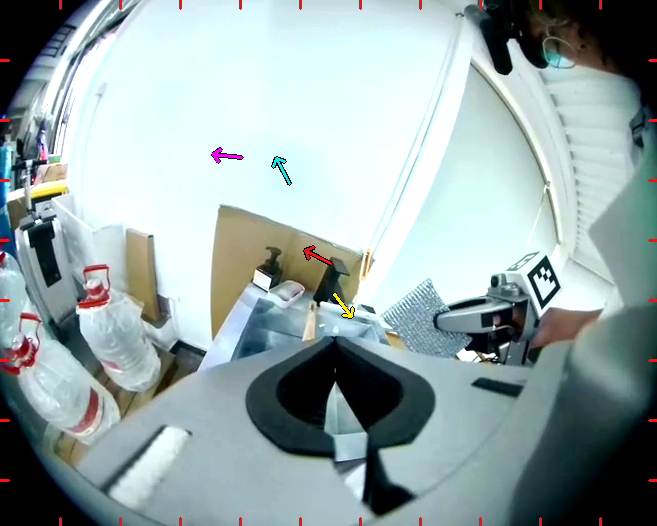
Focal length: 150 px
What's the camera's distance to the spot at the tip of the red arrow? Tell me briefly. Maybe 55.6 centimetres.
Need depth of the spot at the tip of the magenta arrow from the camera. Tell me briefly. Its depth is about 40.6 centimetres.
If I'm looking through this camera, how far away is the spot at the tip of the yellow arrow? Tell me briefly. Maybe 53.8 centimetres.
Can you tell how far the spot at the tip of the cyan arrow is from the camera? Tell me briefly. Close to 45.0 centimetres.
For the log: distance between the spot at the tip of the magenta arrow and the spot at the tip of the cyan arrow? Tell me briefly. Best guess: 24.3 centimetres.
